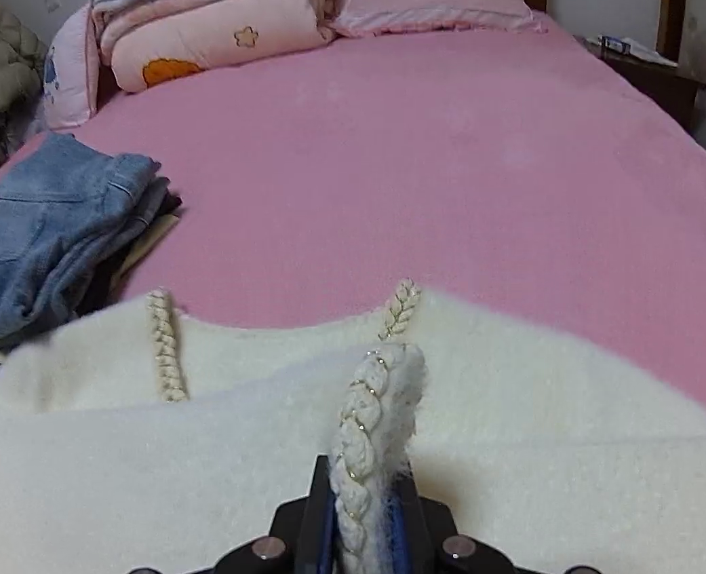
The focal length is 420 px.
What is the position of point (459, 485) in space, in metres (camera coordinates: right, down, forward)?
(0.049, 0.089, 0.168)

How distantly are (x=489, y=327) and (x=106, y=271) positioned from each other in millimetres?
330

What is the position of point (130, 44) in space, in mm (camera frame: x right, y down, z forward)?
(-634, -735, 928)

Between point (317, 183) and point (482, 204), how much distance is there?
6.69 inches

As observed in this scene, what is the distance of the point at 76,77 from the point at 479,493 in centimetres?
138.1

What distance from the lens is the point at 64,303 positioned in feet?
0.906

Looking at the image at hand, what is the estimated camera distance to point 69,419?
0.736 ft

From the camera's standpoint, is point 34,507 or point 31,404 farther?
point 31,404

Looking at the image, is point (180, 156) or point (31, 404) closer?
point (31, 404)

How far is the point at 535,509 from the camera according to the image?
0.154 meters

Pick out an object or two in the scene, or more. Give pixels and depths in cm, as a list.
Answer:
- folded jeans [34, 237]: 34.3 cm
- fluffy jacket [496, 502]: 16.0 cm
- pink bed [462, 176]: 40.3 cm

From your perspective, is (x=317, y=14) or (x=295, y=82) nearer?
(x=295, y=82)

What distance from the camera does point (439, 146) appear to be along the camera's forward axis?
45.8 centimetres

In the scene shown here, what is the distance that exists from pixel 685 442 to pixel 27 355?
44.6 cm

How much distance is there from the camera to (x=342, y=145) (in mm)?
489

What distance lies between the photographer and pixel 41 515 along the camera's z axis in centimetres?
16.9

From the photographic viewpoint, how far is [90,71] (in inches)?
37.02

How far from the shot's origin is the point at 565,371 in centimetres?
21.2
